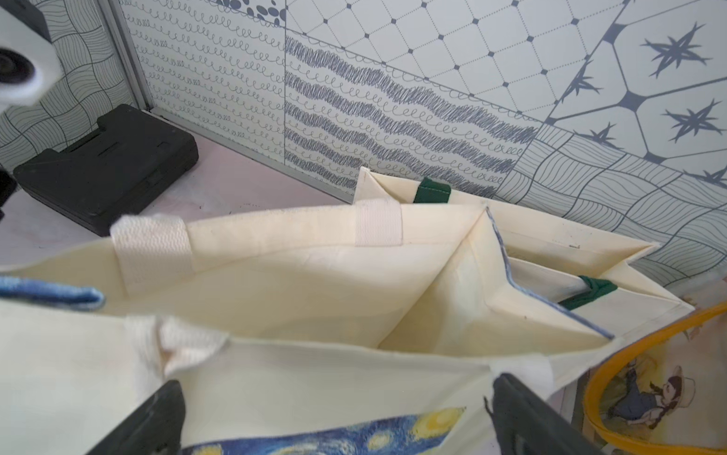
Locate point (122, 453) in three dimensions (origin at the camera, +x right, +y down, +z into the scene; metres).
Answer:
(-0.053, 0.046, 0.066)

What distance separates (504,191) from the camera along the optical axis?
1.786ft

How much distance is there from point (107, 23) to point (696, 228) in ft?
3.458

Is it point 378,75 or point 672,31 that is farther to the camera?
point 378,75

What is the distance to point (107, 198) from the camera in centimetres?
46.3

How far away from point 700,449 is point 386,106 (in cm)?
48.9

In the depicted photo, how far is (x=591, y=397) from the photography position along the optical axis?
1.438 ft

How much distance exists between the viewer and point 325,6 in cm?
44.3

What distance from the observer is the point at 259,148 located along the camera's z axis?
2.250 ft

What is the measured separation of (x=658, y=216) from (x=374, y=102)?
438 mm

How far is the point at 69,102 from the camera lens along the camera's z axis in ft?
1.868

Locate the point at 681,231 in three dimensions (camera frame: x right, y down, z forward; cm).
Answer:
(44.8, 0.4, 49.0)

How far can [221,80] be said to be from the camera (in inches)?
23.62

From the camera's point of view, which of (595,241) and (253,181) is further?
(253,181)

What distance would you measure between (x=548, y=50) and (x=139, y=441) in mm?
494

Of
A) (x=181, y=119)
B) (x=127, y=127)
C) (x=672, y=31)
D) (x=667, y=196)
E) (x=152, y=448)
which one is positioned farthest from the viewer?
(x=181, y=119)

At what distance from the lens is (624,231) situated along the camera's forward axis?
1.705 ft
